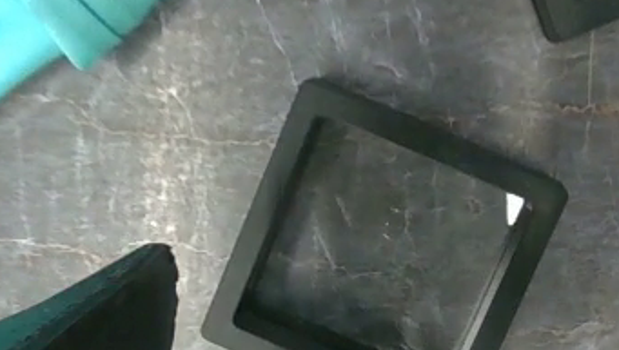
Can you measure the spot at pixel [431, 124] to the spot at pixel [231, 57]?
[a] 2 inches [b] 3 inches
[a] 2 inches
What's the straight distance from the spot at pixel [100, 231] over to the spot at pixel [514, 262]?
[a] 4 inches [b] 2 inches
[a] 4 inches
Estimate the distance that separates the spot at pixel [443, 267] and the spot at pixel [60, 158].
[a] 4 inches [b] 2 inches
[a] 4 inches
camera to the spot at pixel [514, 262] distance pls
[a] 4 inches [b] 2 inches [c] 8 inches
[c] 8 inches
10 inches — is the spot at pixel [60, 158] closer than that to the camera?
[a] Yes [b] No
[a] Yes
